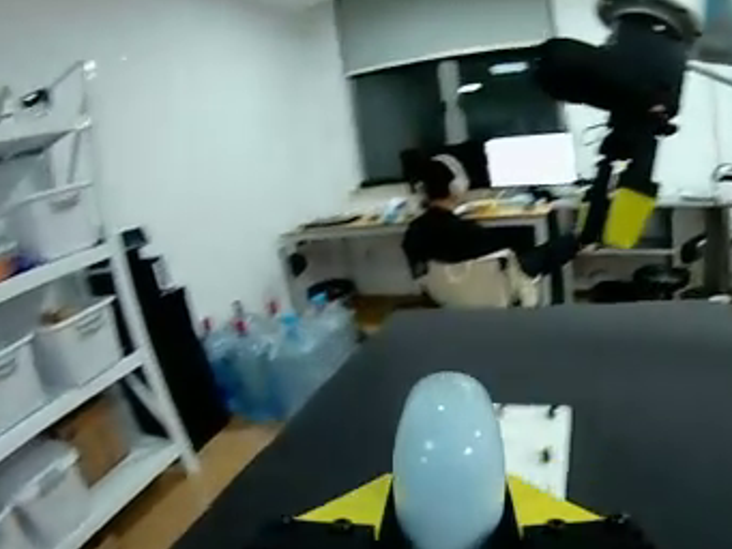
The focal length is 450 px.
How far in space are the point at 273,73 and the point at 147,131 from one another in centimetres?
120.5

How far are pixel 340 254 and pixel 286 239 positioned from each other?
61.3cm

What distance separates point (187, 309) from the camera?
1.858m

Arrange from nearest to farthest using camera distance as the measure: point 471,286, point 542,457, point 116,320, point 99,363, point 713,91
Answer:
point 542,457 → point 99,363 → point 116,320 → point 471,286 → point 713,91

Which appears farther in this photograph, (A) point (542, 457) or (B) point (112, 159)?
(B) point (112, 159)

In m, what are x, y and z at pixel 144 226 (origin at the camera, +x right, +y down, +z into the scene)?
(-1.101, -0.250, 2.041)

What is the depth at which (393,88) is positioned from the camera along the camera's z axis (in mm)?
3275

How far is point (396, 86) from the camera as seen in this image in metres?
3.262

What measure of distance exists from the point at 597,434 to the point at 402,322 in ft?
1.581

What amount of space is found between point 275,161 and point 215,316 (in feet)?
3.769

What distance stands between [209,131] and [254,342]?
129.3 centimetres

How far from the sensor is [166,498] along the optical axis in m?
1.529

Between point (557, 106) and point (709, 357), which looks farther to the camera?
point (557, 106)

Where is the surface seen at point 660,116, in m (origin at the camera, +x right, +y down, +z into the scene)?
(0.199, -0.117, 0.254)

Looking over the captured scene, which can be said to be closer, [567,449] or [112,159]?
[567,449]

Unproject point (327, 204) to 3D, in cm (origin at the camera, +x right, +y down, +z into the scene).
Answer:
(-31.0, -54.5, 352.0)

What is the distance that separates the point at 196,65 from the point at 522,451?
2.639 metres

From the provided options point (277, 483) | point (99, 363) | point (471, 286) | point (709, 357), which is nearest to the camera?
point (277, 483)

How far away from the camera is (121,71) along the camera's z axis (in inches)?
73.47

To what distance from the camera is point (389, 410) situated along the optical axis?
55.1 centimetres

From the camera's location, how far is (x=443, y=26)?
2.901 metres

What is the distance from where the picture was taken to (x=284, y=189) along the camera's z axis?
9.987 ft

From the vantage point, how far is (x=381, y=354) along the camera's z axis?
73.0 centimetres
